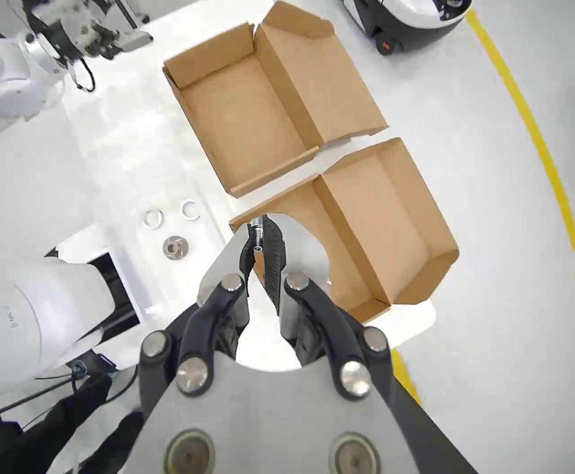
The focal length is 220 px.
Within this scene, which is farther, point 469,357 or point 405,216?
point 469,357

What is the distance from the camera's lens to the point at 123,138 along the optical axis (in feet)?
1.641

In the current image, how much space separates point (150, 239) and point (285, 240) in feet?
1.610

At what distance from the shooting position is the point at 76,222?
1127 millimetres

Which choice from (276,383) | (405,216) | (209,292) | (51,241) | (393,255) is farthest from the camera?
(51,241)

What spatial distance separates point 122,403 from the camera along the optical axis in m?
1.165

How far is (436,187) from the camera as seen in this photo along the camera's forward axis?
3.957 ft

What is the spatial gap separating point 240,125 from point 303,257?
49.1cm

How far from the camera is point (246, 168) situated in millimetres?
499

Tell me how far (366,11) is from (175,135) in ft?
4.245

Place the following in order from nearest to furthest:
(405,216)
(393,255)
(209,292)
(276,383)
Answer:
(276,383)
(209,292)
(393,255)
(405,216)

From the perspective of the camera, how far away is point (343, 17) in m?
1.226

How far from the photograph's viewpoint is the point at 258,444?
0.151ft

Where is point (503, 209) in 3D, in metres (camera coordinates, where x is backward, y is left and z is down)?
(-1.189, -1.386, -0.133)

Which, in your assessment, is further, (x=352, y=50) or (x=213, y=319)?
(x=352, y=50)

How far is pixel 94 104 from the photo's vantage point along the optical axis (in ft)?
1.647

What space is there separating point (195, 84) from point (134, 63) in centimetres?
16.1

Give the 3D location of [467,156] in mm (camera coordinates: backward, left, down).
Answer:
(-1200, -1150, -445)

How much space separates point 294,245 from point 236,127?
1.584 ft

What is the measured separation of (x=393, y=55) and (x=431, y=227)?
4.267 ft

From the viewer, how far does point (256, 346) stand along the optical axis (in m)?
0.498

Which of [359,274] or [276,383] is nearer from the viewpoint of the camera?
[276,383]

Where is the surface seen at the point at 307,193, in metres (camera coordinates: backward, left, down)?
(-0.505, -0.074, -0.088)
